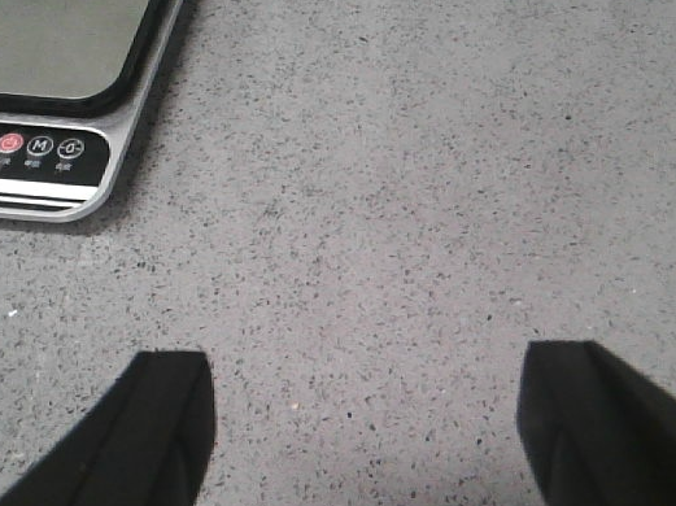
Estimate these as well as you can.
<question>Distance from point (149,287) to the scale located at (51,66)? In cm, please. Round it.</question>
<answer>approximately 12 cm</answer>
<question>How far is point (245,450) to point (260,314)? In cm, please. Round it.</question>
<answer>approximately 6 cm</answer>
<question>Depth to the scale located at (51,66), please. In cm, please. Round it.</question>
<answer>approximately 31 cm</answer>
<question>Estimate the distance that separates point (278,318) and point (160,210). In cm, please. Round it.</question>
<answer>approximately 8 cm</answer>
<question>Camera-to-point (160,210) range? In cm, please. Round it.</question>
<answer>approximately 31 cm</answer>
<question>Check whether the distance from the camera to point (245,450) is below 20 cm. Reply YES or NO.</question>
<answer>NO</answer>
<question>Please report the distance between the lens and point (123,248). In cm, please. Round it.</question>
<answer>approximately 30 cm</answer>
<question>Compute the depth of point (149,287) in camera coordinates. In cm, please. Round it.</question>
<answer>approximately 29 cm</answer>
